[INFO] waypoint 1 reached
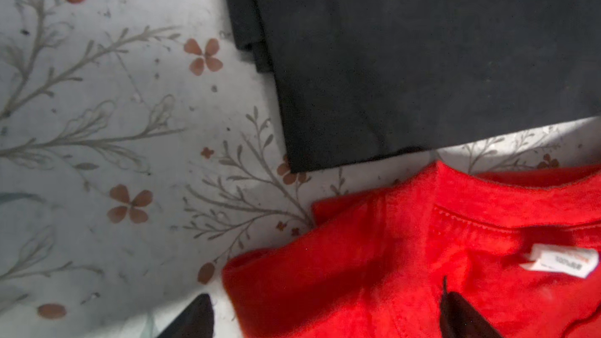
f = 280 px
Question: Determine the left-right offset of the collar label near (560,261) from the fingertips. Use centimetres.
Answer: 9.9 to the right

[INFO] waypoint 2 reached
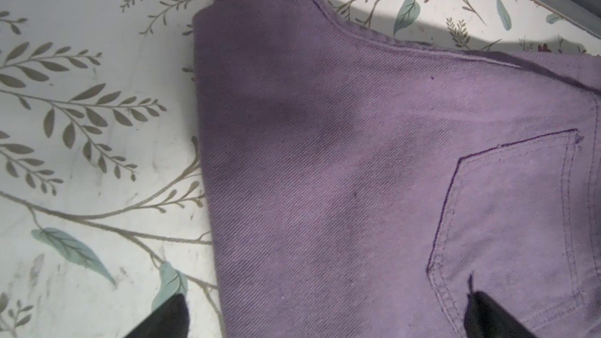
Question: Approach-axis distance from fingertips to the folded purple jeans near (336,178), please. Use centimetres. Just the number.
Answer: 6.4

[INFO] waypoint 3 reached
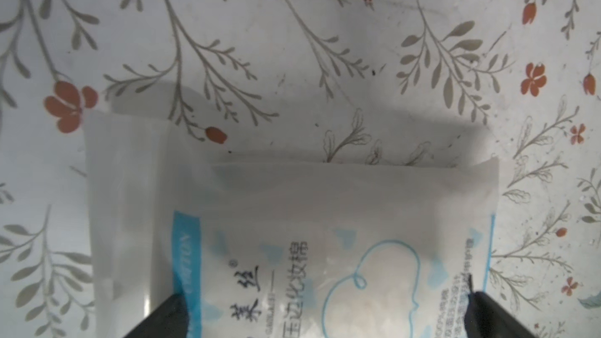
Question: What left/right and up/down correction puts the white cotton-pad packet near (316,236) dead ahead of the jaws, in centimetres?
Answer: 0.3 to the left; 1.8 up

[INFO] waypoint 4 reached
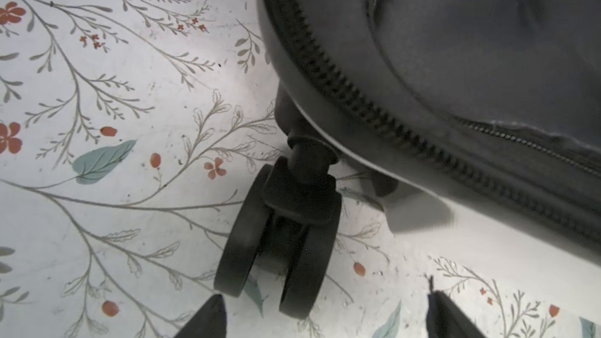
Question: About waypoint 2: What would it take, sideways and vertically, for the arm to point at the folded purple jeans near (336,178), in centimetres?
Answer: 0.7 to the right; 0.8 up

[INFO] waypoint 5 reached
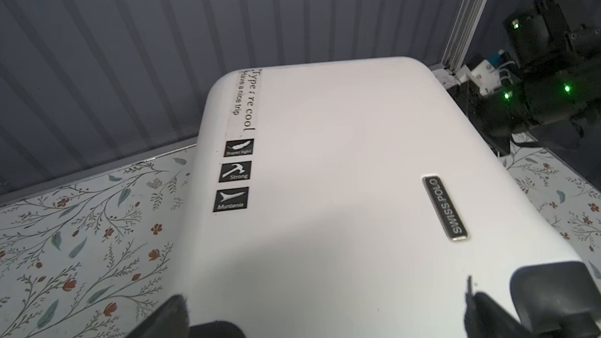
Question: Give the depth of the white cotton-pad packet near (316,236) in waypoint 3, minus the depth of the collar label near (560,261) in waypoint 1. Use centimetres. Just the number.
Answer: -2.0

